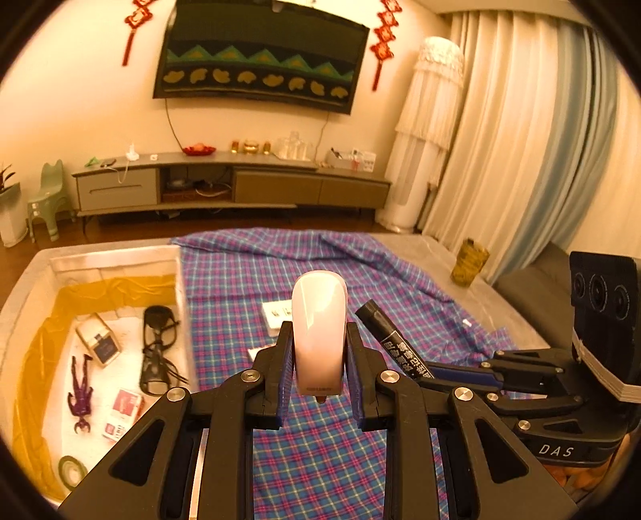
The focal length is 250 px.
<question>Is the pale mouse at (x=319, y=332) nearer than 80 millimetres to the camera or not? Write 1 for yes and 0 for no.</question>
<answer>0</answer>
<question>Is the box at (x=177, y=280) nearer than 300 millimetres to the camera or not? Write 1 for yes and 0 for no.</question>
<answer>1</answer>
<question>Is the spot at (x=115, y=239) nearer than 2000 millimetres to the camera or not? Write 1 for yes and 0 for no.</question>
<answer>1</answer>
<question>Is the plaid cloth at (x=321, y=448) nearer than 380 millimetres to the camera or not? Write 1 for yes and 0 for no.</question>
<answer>1</answer>
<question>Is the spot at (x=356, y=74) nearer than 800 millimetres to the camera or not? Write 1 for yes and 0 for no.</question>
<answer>0</answer>
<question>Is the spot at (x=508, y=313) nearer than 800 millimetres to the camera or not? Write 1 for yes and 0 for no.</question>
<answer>1</answer>
